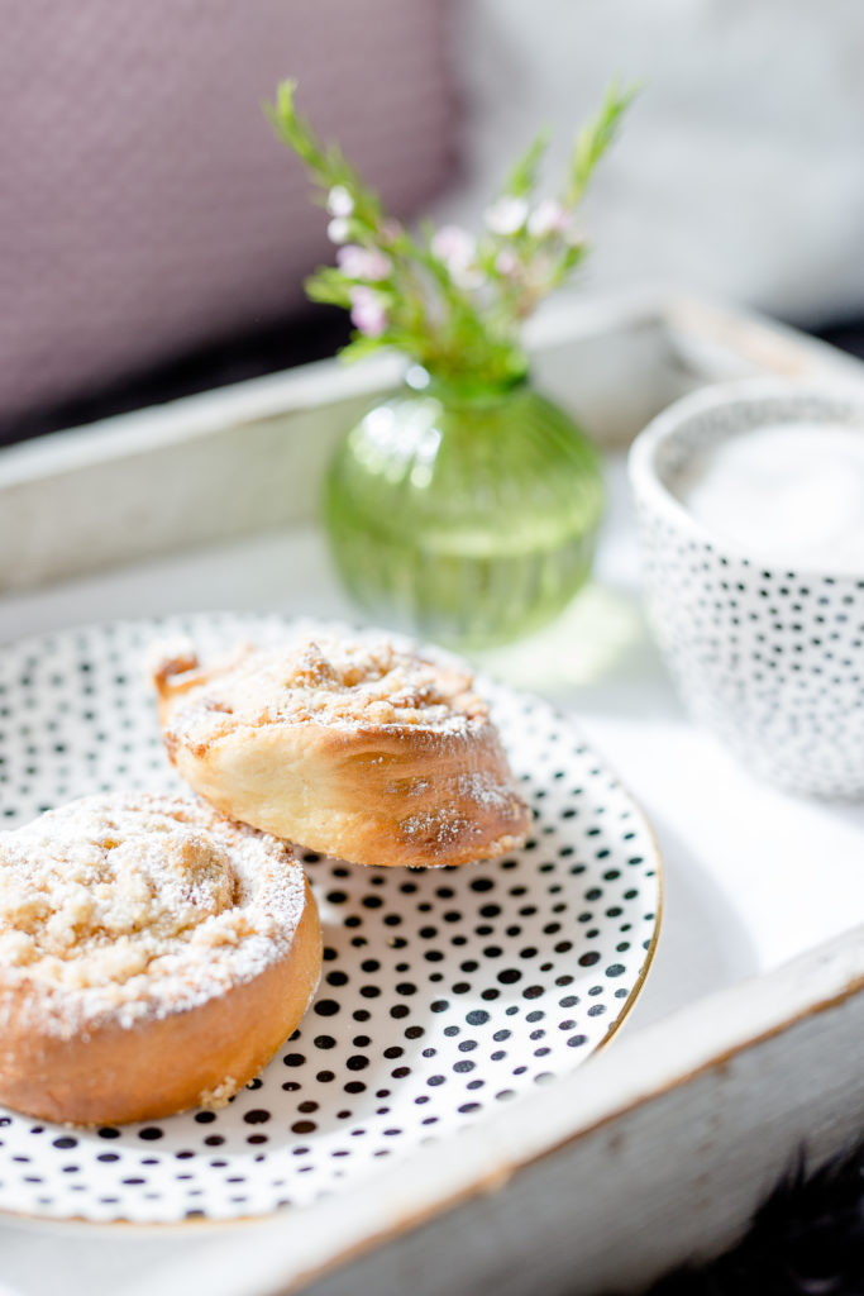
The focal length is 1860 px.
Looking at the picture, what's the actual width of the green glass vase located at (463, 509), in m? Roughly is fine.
About 0.08 meters, judging by the image.
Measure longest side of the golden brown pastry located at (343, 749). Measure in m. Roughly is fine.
Best guess, 0.09 meters.
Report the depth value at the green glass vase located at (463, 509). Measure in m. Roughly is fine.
0.52 meters or so.
